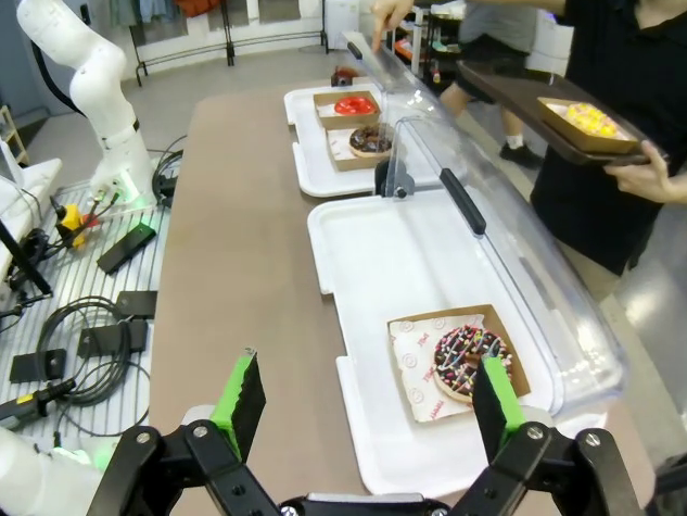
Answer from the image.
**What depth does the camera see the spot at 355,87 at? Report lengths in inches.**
38 in

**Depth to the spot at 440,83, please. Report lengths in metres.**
2.85 m

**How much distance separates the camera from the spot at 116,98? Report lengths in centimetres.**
74 cm

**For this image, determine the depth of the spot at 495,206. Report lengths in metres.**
0.38 m

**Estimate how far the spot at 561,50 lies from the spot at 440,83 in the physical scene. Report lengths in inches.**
42 in

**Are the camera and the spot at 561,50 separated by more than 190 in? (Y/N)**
N

